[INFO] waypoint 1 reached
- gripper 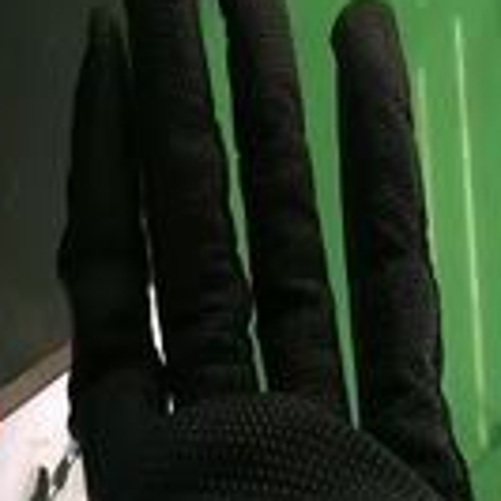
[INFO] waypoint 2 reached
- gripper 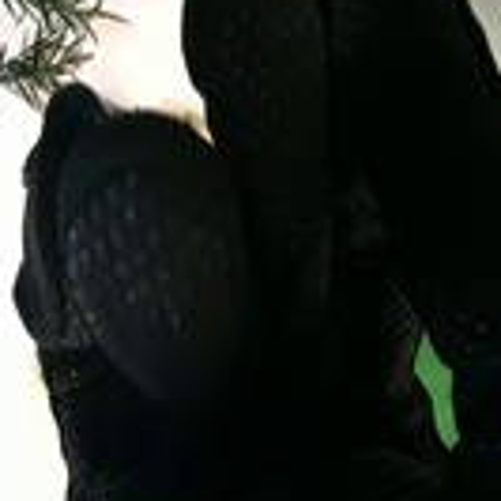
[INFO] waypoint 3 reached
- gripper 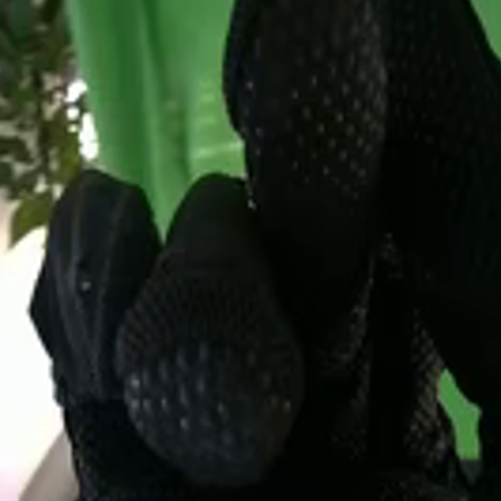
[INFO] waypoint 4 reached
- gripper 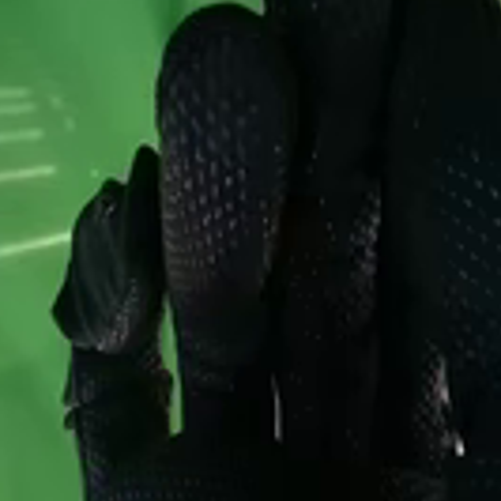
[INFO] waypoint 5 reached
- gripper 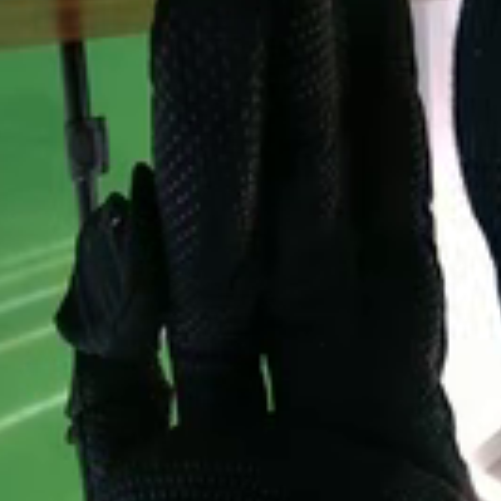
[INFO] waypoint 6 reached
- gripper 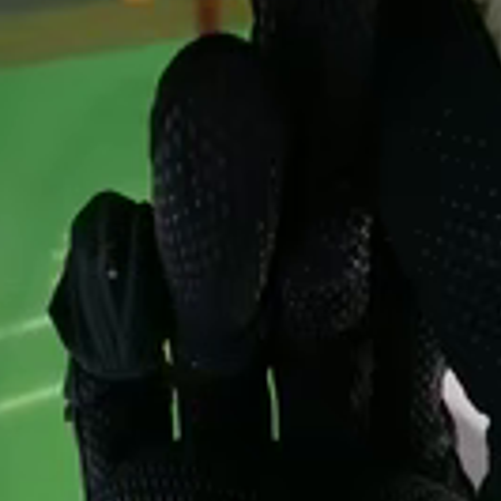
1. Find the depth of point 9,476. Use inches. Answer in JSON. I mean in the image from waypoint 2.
{"value_in": 107.8}
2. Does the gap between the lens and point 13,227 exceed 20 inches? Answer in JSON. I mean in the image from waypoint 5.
{"value": true}
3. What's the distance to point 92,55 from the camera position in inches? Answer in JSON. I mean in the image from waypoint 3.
{"value_in": 49.1}
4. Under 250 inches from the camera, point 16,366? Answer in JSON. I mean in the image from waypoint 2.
{"value": true}
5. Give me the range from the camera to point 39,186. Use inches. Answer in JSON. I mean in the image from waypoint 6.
{"value_in": 43.7}
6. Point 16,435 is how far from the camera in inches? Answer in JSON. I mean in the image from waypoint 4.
{"value_in": 45.7}
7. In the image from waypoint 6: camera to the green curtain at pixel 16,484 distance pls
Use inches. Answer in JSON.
{"value_in": 44.5}
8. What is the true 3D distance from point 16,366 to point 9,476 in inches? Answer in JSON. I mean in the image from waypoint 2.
{"value_in": 15.0}
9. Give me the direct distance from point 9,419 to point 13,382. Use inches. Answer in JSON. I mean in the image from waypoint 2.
{"value_in": 5.3}
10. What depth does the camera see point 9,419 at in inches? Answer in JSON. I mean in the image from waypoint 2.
{"value_in": 108.6}
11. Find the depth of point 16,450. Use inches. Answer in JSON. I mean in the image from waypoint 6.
{"value_in": 44.3}
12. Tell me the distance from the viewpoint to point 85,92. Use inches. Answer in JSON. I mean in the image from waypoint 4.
{"value_in": 44.0}
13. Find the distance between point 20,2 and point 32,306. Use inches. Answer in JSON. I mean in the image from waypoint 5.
{"value_in": 38.2}
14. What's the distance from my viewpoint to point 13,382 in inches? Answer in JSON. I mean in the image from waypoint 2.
{"value_in": 108.9}
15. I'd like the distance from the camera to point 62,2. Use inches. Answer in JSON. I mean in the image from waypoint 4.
{"value_in": 41.7}
